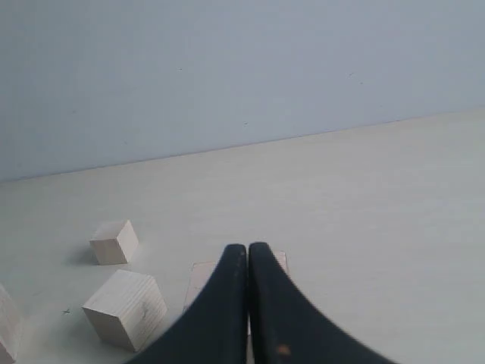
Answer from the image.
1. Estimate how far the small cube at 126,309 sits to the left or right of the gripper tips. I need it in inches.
Roughly 4.0 in to the left.
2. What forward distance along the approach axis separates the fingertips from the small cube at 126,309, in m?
0.172 m in the pointing direction.
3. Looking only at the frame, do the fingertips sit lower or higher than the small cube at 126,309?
In the frame, the fingertips appear higher than the small cube at 126,309.
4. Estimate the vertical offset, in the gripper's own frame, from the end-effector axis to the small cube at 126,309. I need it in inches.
The gripper should go 6.4 in down.
